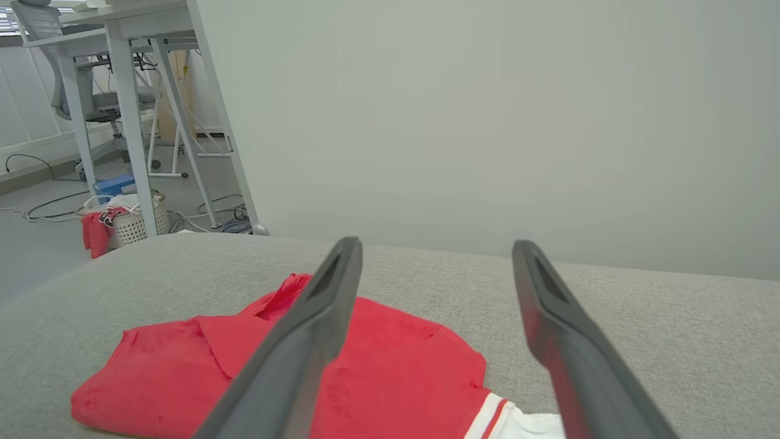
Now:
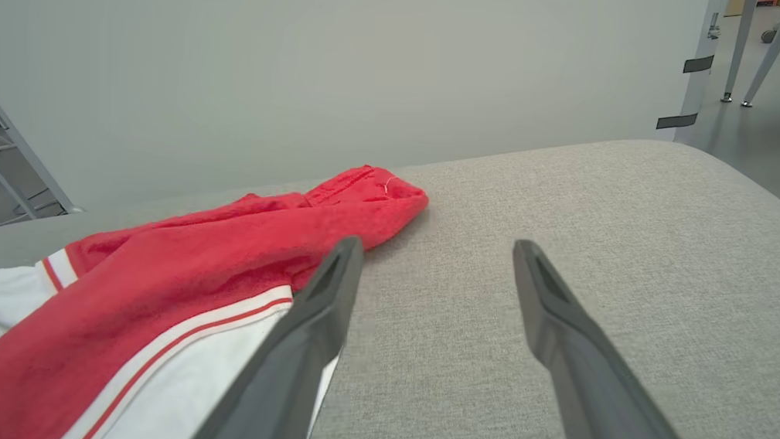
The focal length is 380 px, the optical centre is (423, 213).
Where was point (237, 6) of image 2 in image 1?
[449, 86]
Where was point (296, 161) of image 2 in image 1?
[459, 228]
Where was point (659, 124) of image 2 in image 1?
out of view
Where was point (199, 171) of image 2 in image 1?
[369, 218]
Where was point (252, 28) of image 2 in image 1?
[457, 106]
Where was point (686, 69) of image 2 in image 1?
out of view
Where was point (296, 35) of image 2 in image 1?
[495, 117]
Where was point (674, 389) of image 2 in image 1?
out of view
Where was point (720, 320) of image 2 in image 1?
out of view
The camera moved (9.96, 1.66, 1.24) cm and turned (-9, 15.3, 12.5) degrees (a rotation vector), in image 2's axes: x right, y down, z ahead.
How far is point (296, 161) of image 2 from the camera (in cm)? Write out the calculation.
Same point in image 1: (459, 228)
Lens distortion: small
Corrected for the turn = (459, 228) rotated by (9, -15.3, -12.5) degrees = (353, 171)
Shift in x = 353 - 296 = 57 px
Pixels from centre = 353 - 423 = -70 px
Depth = (focal length · move right - pixels from centre · move ahead) / shift = (380 · 9.96 - (-70) · 1.24) / 57 = (3784.8 - (-86.8)) / 57 = 3871.6 / 57 = 67.9 cm
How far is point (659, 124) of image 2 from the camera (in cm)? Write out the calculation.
Same point in image 1: out of view, so can't triangulate
Depth ≈ 64.0 cm
